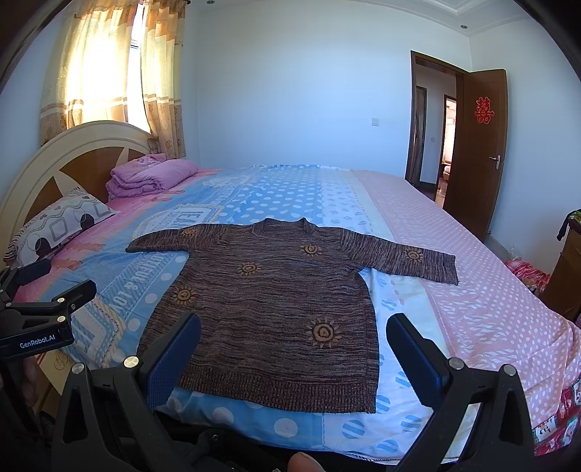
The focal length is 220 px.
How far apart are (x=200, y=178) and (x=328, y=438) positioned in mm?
1339

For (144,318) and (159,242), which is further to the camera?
(159,242)

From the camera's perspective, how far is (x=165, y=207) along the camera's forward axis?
29.94 inches

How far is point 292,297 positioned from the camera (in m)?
0.359

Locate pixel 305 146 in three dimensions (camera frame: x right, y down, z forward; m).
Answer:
(0.133, -1.084, 2.133)

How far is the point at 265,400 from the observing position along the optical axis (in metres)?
0.213

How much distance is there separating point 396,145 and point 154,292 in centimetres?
247.3

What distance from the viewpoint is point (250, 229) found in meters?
0.568

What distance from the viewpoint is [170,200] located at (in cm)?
84.2

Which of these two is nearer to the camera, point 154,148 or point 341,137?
point 154,148

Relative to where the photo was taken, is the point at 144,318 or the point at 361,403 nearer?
the point at 361,403

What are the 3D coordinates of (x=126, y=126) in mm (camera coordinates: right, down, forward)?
(-1126, -839, 1004)

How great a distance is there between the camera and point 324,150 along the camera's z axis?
213.9 cm

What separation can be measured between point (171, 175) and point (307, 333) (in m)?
1.240

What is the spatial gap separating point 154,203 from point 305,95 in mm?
1880

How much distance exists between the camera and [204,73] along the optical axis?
5.682ft

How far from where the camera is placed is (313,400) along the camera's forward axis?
0.701ft

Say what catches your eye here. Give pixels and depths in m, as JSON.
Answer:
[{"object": "brown sweater", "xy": [269, 304], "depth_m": 0.346}]
